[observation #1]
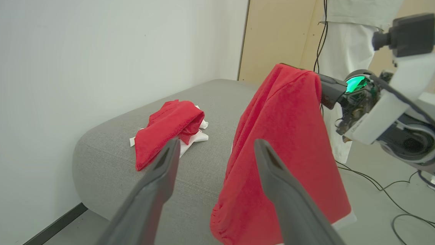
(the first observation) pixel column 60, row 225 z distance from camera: 61 cm.
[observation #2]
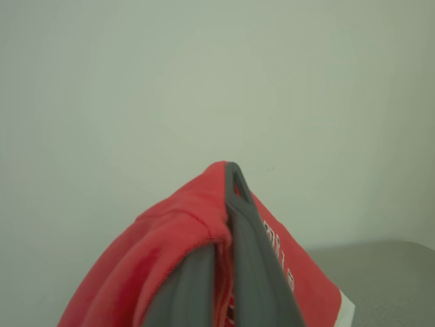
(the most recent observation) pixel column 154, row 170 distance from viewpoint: 51 cm.
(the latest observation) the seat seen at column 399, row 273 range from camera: 51 cm.
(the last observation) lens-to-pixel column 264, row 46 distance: 46 cm.
